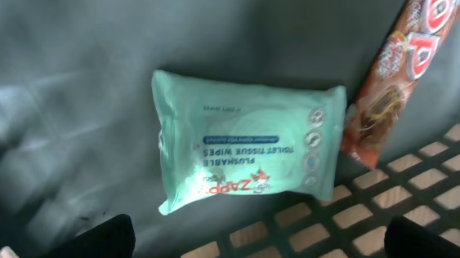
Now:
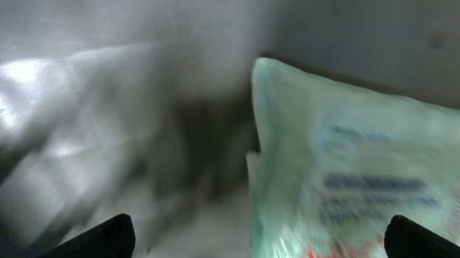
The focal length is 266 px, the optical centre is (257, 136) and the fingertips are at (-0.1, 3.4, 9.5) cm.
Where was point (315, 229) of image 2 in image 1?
[205, 172]
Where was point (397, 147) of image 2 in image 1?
[250, 115]
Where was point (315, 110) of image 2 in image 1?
[190, 97]
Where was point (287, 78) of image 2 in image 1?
[172, 80]
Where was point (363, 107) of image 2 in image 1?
[222, 93]
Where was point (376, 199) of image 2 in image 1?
[244, 150]
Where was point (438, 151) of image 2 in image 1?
[281, 116]
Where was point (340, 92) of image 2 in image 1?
[205, 86]
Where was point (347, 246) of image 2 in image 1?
[228, 180]
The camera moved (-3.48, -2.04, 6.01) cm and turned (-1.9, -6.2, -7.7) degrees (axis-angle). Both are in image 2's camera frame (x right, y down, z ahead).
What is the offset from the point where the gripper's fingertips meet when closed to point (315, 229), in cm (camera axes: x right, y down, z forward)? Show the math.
In image 1: (205, 172)
Lens distortion: small
Corrected for the turn = (205, 172) rotated by (1.9, 6.2, 7.7) degrees = (231, 157)
Parallax in x = 231 - 315 = -84 px
Pixels from centre = 231 - 257 = -26 px
Depth = (focal length * move right - pixels from centre * move ahead) / parallax = (266 * (-3.48) - (-26) * 6.01) / (-84) = (-925.68 - (-156.26)) / (-84) = -769.42 / (-84) = 9.2 cm
Right of the camera = (x - centre x) * depth / focal length = (315 - 257) * 9.2 / 266 = 2.0 cm
Down from the camera = (y - centre y) * depth / focal length = (229 - 136) * 9.2 / 266 = 3.2 cm
From the fingertips = (right, down, depth) - fingertips = (2.0, 3.2, 9.2) - (-0.1, 3.4, 9.5) = (2.1, -0.2, -0.3) cm
Between the fingers? maybe
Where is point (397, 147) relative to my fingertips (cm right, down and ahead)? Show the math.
In image 1: (250, 115)
Lens distortion: small
Corrected for the turn = (250, 115) rotated by (1.9, 6.2, 7.7) degrees = (282, 107)
Parallax in x = 282 - 397 = -115 px
Pixels from centre = 282 - 257 = 25 px
Depth = (focal length * move right - pixels from centre * move ahead) / parallax = (266 * (-3.48) - 25 * 6.01) / (-115) = (-925.68 - 150.25) / (-115) = -1075.93 / (-115) = 9.4 cm
Right of the camera = (x - centre x) * depth / focal length = (397 - 257) * 9.4 / 266 = 4.9 cm
Down from the camera = (y - centre y) * depth / focal length = (147 - 136) * 9.4 / 266 = 0.4 cm
From the fingertips = (right, down, depth) - fingertips = (4.9, 0.4, 9.4) - (-0.1, 3.4, 9.5) = (5.0, -3.0, -0.1) cm
Between the fingers? no
